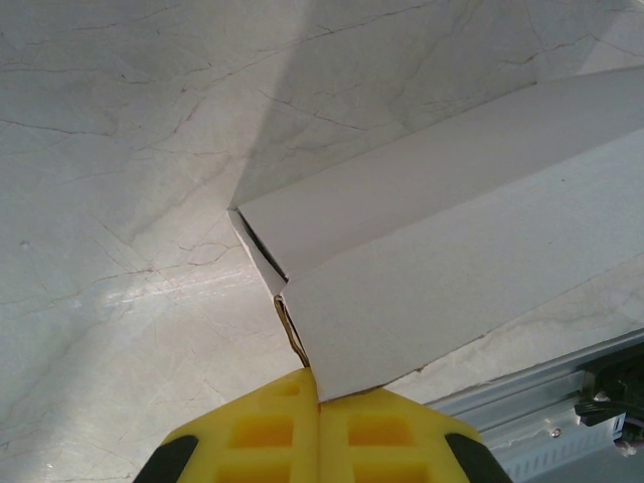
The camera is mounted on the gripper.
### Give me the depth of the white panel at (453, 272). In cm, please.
Around 9 cm.

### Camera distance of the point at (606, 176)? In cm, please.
Around 10 cm.

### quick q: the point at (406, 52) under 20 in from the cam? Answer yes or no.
Yes.

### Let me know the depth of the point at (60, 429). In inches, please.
Around 8 in.

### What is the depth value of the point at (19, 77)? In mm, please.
Around 158 mm.

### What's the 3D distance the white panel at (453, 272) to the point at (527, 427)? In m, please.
Around 0.34 m.

